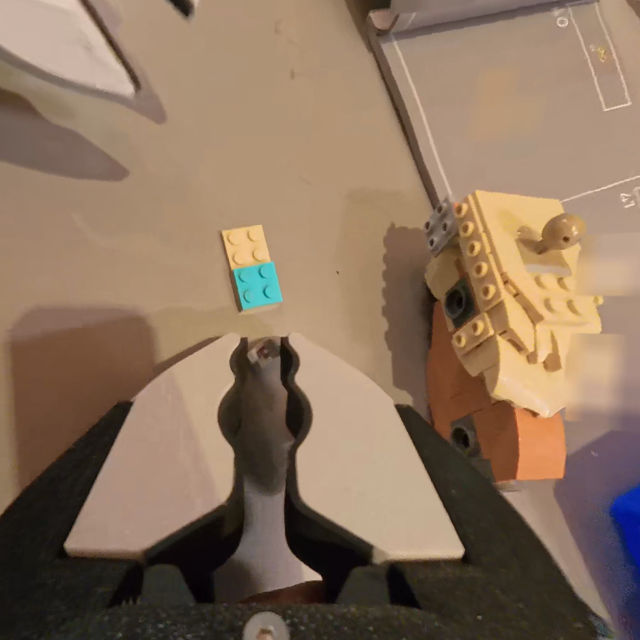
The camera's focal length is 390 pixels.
(1) How much further away from here is the spot at (x=131, y=302) than the spot at (x=172, y=522)?
Solution: 8.0 cm
(2) Could you work out the distance between the spot at (x=172, y=522) and the spot at (x=439, y=252)?
Solution: 13.1 cm
(3) For this image, is the spot at (x=81, y=282) less than 10 cm away from the camera? Return a boolean.
Solution: False
(4) Range to the spot at (x=425, y=362)?
Solution: 17.4 cm
(5) From where this photo was taken, how far away is the spot at (x=452, y=245)?
Solution: 15.5 cm
